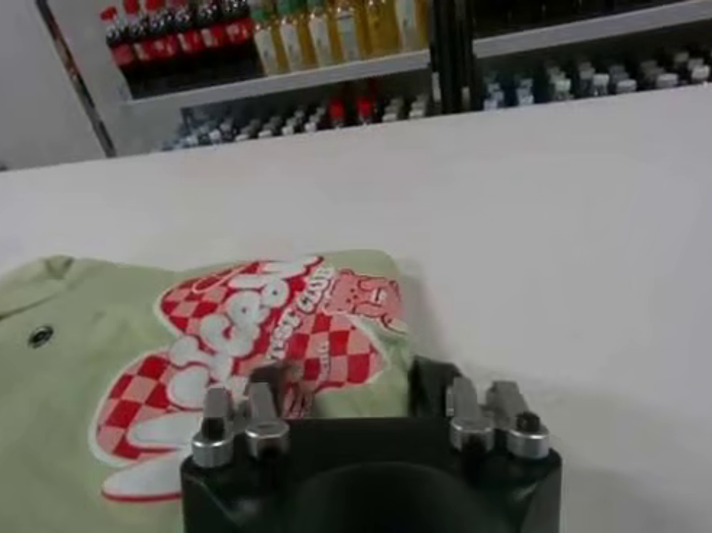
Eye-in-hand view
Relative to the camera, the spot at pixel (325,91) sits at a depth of 1478 mm.
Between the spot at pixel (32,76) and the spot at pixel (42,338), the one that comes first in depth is the spot at pixel (42,338).
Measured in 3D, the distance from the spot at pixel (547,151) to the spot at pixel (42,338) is 414 mm.
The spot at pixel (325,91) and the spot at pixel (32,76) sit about 1507 mm from each other.
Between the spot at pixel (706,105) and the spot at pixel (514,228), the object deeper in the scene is the spot at pixel (706,105).
